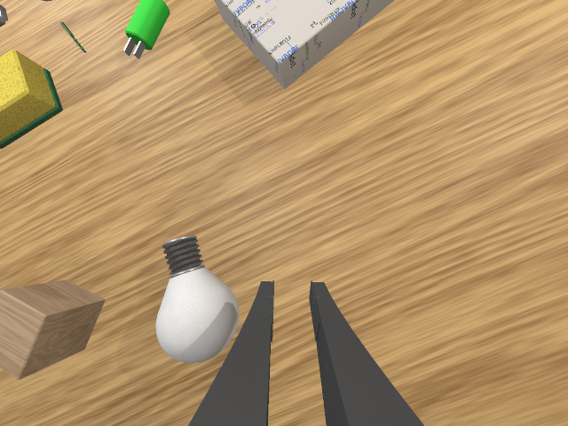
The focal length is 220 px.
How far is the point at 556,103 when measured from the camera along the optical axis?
0.172m

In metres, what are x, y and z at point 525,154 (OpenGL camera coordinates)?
(0.183, 0.044, -0.170)

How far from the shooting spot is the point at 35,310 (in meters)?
0.164

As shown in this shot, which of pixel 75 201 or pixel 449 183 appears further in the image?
pixel 75 201

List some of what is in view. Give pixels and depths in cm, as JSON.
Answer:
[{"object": "bulb", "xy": [194, 306], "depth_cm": 14.2}, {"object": "sponge", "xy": [24, 97], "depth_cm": 21.5}, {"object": "cube", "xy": [44, 325], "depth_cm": 16.4}, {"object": "plug", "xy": [145, 26], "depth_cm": 21.8}]

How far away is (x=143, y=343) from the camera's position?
0.649ft

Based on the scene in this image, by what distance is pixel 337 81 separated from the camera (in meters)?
0.200

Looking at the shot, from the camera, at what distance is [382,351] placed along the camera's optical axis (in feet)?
0.553

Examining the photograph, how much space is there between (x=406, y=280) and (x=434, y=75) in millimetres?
170

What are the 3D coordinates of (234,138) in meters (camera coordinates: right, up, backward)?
(-0.046, 0.069, -0.209)

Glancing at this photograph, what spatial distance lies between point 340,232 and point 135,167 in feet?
0.673

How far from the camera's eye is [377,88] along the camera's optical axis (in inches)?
7.64

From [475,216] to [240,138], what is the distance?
7.93 inches

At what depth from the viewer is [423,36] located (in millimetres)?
193

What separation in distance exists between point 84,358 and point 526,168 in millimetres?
401

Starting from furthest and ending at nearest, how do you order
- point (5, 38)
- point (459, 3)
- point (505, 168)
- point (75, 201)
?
point (5, 38) > point (75, 201) > point (459, 3) > point (505, 168)

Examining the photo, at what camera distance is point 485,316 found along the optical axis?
16.2 cm

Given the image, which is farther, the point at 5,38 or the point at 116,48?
the point at 5,38
